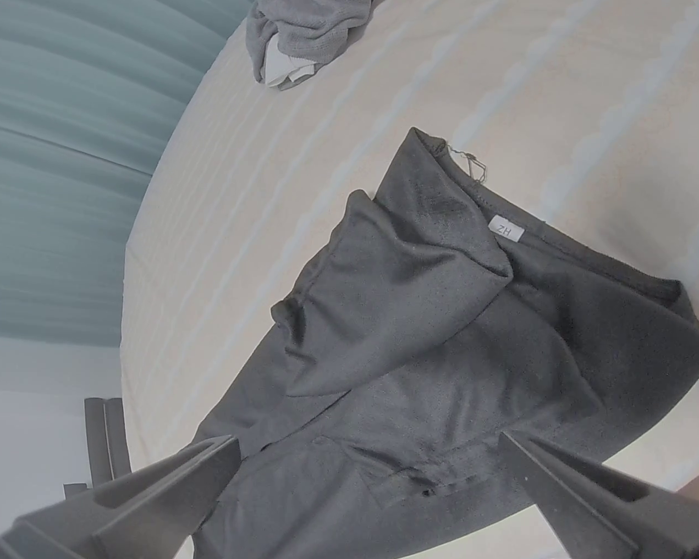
[request] Range to pixel column 489, row 386? Reply in plain English.
[reply] 12.8 cm or so.
[request] Given 9 cm, is pixel column 509, row 248 nearer the camera than that? (Y/N)
[reply] N
[request] Could you check if pixel column 440, row 529 is closer to the camera than 8 cm? (Y/N)
[reply] N
[request] the depth at pixel column 574, row 81? Reply in plain English.
[reply] The camera is 13.0 cm from pixel column 574, row 81.
[request] Give me the range from the camera to pixel column 594, row 174. Reply in plain English.
[reply] Its depth is about 11.9 cm.
